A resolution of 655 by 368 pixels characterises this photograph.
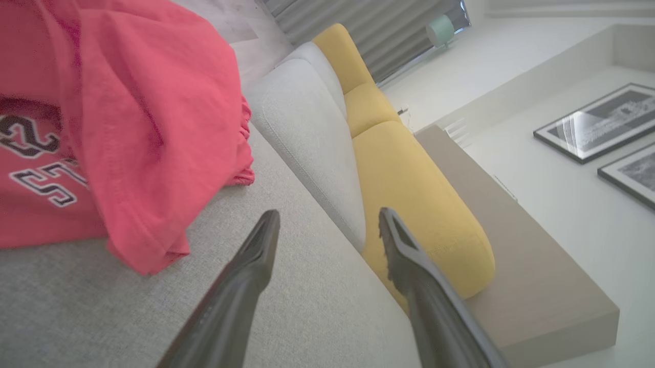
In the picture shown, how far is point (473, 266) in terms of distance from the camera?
750 millimetres

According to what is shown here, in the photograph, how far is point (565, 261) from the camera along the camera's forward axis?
0.783 metres

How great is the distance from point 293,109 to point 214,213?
53.2 cm

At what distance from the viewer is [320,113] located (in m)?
0.954

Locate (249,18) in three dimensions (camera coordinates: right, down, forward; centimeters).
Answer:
(-66.5, -151.6, 210.0)

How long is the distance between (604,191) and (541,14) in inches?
81.91

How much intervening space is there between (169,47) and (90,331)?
177 mm

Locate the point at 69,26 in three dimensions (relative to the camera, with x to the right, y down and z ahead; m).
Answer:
(-0.121, -0.079, 0.108)

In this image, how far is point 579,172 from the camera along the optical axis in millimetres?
1236

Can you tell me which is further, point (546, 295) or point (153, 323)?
point (546, 295)

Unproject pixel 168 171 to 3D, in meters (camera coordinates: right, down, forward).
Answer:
(-0.090, -0.013, 0.140)

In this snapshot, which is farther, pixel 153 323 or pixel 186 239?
pixel 186 239

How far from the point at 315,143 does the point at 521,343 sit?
0.848 m

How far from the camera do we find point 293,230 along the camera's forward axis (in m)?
0.348

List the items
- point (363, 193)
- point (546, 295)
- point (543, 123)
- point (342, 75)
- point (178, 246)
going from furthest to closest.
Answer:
point (342, 75) → point (543, 123) → point (363, 193) → point (546, 295) → point (178, 246)

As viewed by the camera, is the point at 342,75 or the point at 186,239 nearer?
the point at 186,239

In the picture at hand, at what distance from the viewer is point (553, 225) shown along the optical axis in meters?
1.125

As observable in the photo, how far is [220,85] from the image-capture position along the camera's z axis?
0.602 feet

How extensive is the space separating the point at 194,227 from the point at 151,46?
0.135 metres

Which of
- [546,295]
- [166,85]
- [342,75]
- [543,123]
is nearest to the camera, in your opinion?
[166,85]

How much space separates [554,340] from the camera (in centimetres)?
70.3

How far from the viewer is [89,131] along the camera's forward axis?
0.383 feet

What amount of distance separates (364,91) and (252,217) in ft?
7.713
